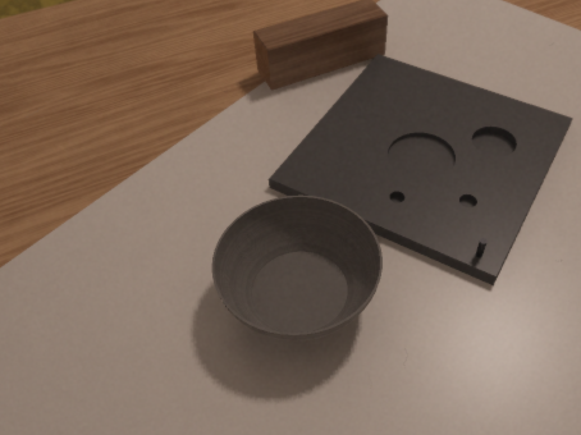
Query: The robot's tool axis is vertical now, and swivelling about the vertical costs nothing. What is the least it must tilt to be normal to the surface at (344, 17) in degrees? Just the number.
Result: 0
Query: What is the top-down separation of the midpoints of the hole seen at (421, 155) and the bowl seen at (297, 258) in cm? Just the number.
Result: 12.9
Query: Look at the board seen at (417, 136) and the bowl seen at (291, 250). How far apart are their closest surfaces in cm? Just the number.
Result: 2.3
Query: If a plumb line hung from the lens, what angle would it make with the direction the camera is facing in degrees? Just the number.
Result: 40
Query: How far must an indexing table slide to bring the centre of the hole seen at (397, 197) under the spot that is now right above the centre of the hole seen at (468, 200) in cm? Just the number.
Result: 4.4
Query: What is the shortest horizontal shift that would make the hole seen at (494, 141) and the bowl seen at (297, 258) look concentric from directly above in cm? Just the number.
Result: 17.3
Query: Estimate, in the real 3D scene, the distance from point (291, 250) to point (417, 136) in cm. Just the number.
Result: 12.9
